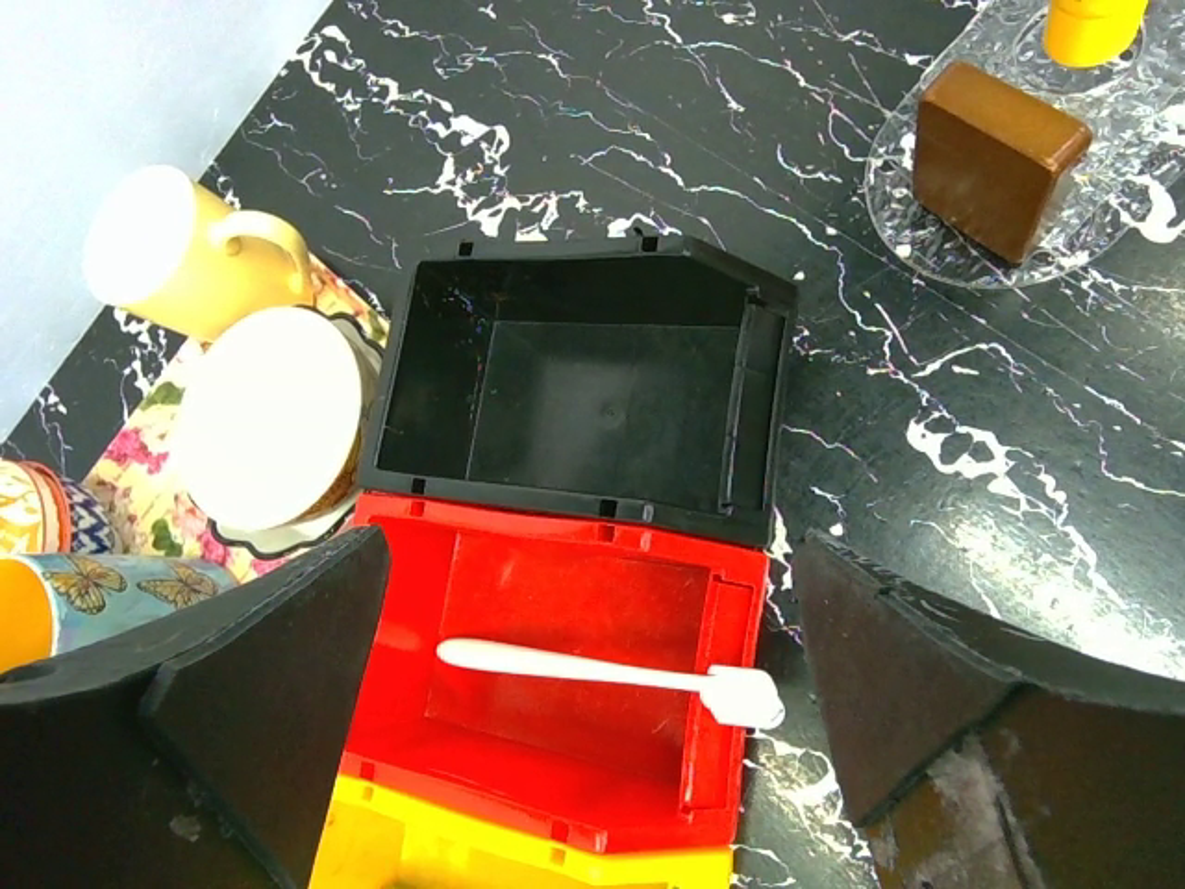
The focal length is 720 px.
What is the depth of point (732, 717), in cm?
28.2
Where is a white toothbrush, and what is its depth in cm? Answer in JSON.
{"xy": [743, 699], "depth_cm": 27.6}
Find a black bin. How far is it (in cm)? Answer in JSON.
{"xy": [595, 378], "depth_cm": 38.2}
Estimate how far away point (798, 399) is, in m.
0.346
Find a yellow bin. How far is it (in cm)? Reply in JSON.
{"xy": [384, 841], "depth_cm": 35.1}
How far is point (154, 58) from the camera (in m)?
0.470
